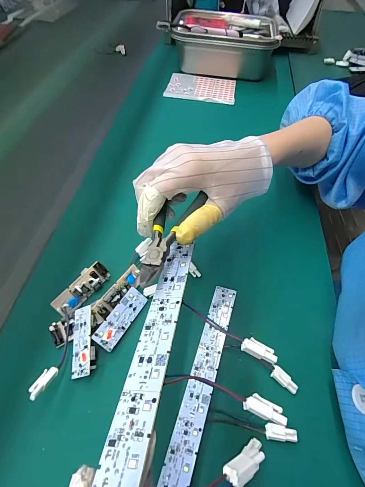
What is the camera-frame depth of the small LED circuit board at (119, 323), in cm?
28.6
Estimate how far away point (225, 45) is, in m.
0.596
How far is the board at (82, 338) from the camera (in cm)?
27.1
